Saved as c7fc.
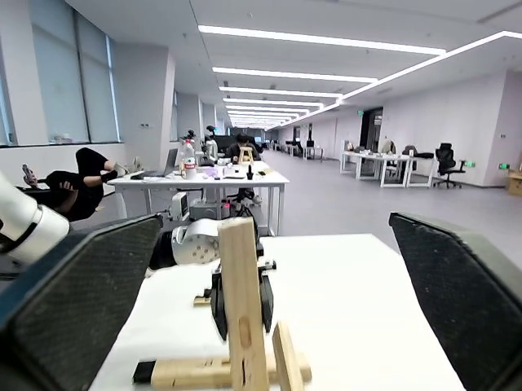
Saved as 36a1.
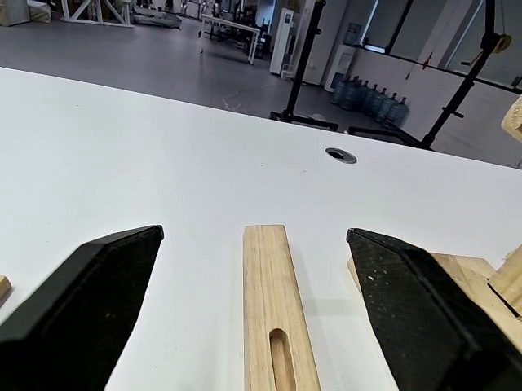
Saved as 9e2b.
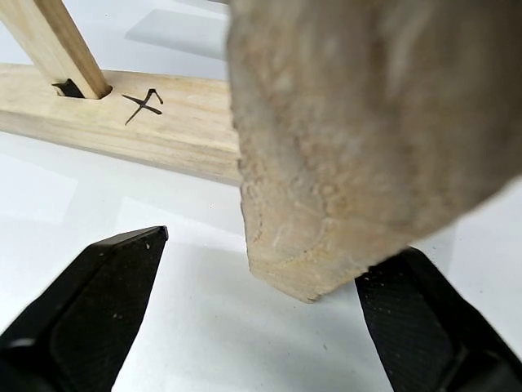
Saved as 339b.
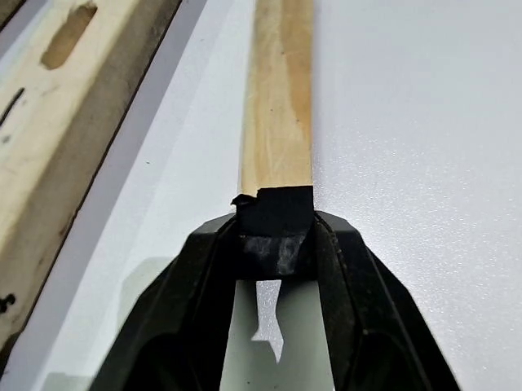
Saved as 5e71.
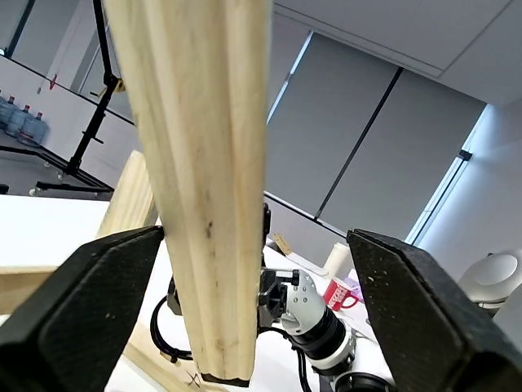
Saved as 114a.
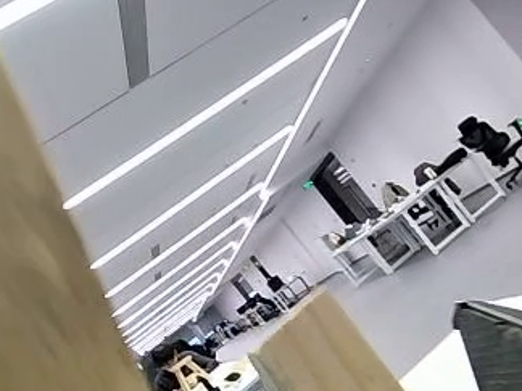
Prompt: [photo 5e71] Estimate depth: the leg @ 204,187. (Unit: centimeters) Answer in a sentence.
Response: The picture puts the leg @ 204,187 at a depth of 7.8 cm.

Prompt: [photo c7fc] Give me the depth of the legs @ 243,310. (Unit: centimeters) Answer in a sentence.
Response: The legs @ 243,310 lie at roughly 24.6 cm from the camera.

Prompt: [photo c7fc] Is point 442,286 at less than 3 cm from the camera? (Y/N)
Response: N.

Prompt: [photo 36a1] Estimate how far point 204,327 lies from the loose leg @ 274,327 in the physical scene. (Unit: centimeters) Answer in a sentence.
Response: The straight-line distance between the loose leg @ 274,327 and point 204,327 is 4.7 cm.

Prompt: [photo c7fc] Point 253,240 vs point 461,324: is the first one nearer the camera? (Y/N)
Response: N.

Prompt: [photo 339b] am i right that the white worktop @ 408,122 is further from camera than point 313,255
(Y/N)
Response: Y.

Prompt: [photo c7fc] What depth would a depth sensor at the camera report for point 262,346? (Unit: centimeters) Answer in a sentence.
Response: The depth of point 262,346 is 25.2 cm.

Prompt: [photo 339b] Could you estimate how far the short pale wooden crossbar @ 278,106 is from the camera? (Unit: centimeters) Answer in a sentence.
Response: The estimated depth of the short pale wooden crossbar @ 278,106 from the camera is 11.2 cm.

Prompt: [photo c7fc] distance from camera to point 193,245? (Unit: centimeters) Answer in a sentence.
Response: Looking through the camera, point 193,245 is about 36.1 cm away.

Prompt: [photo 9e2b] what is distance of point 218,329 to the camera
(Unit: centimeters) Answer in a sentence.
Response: The distance between the lens and point 218,329 is 10.3 cm.

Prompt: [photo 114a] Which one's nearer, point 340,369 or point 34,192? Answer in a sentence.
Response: Comparing point 340,369 and point 34,192, the smaller distance from the camera belongs to point 34,192.

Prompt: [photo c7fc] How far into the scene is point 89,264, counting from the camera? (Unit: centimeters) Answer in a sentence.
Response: Point 89,264 appears at a camera distance of 6.1 cm.

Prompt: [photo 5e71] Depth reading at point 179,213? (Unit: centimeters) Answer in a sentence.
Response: In camera coordinates, point 179,213 has a depth of 8.6 cm.

